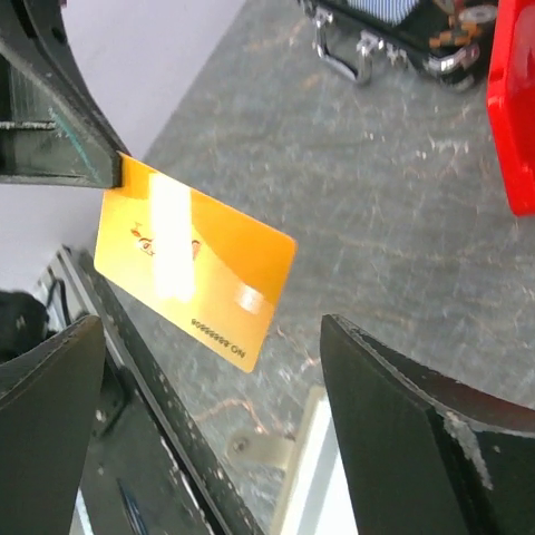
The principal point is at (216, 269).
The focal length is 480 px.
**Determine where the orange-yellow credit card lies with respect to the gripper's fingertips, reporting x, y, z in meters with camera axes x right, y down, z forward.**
(-0.006, -0.021, 0.021)

